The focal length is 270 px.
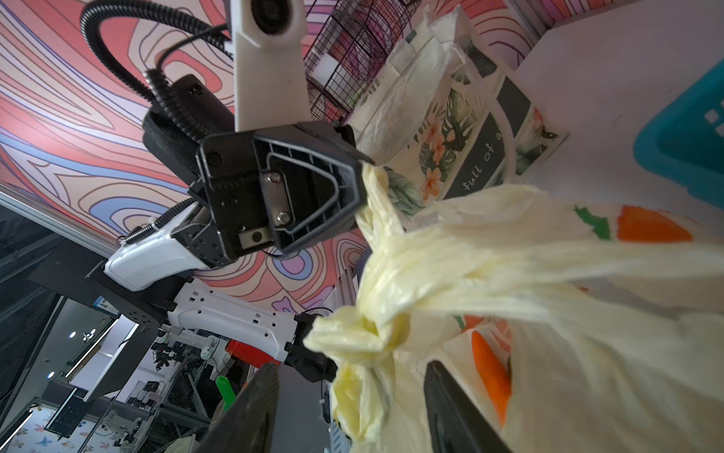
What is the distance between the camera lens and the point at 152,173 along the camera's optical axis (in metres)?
0.630

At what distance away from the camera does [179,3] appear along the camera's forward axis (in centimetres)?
52.5

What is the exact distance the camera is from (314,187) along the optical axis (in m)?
0.152

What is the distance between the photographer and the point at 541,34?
2.130ft

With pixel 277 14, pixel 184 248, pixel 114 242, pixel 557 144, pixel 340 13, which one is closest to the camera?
pixel 277 14

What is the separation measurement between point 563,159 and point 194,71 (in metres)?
0.713

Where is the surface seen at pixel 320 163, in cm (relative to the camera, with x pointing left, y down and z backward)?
(1.9, -2.6, -12.1)

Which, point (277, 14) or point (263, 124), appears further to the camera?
point (263, 124)

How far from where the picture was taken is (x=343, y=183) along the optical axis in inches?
4.31

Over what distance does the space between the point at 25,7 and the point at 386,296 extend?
87.0 centimetres

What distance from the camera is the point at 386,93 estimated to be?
1.521 ft

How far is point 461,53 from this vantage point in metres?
0.298

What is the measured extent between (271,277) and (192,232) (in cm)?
54.1

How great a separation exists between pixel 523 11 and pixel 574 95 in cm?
31.8

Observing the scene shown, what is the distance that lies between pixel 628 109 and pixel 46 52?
3.311ft

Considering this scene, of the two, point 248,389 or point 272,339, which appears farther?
point 272,339

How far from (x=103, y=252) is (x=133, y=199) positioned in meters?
0.143

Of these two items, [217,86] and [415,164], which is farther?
[217,86]

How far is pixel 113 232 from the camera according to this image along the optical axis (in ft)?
2.181

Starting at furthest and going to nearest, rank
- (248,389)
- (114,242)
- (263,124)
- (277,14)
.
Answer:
(114,242) → (263,124) → (277,14) → (248,389)

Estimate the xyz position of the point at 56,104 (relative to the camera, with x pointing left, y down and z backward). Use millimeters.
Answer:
(654, -245, -548)

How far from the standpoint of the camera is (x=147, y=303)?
0.380 metres

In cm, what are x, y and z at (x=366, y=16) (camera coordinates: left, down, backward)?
(-0.7, -42.5, -57.9)
